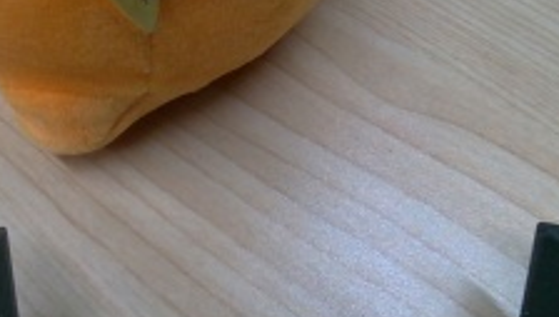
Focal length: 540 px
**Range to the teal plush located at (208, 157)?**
I don't see any teal plush in this image.

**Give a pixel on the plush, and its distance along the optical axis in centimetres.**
(106, 8), 7.7 centimeters

